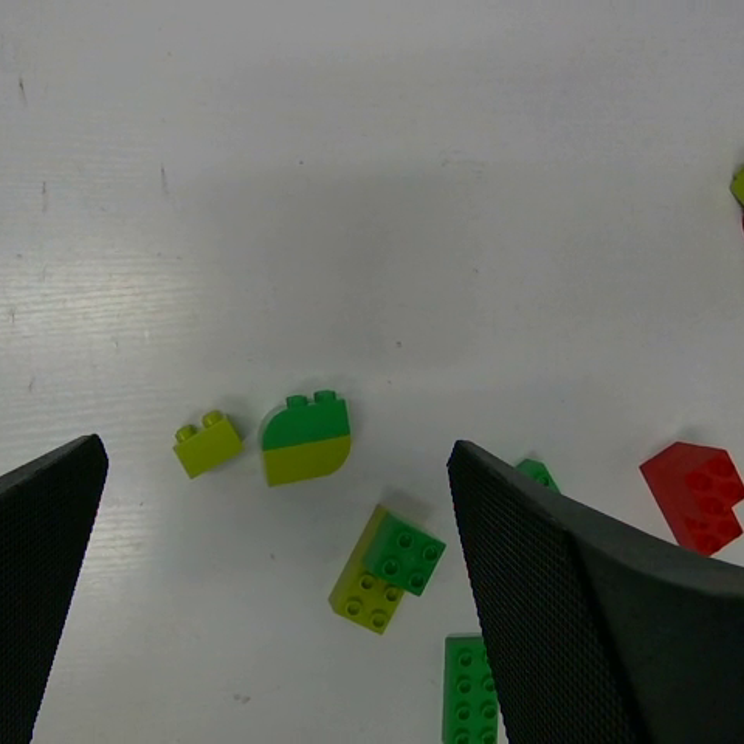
- Rotate this picture by 180°. Which side is the dark green lego near column 402, row 557 on relative to the yellow-green lego near column 213, row 445, left or right?
- Left
- As seen from the camera, a string stretched from the red lego near column 695, row 484 to the gripper would run in which direction, right or left?
- Left
- Ranking the objects by how close they appear to the image's bottom edge, closest first, does the dark green lego near column 402, row 557 rank above the yellow-green lego near column 213, row 445?
- Yes
- Cutting a strip off one side of this photo to lose the red lego near column 695, row 484 but keep the dark green lego near column 402, row 557, which side should I cut, right or left?
- Right
- Would the yellow-green lego near column 213, row 445 be left of centre in a horizontally flipped copy of this image?
- No
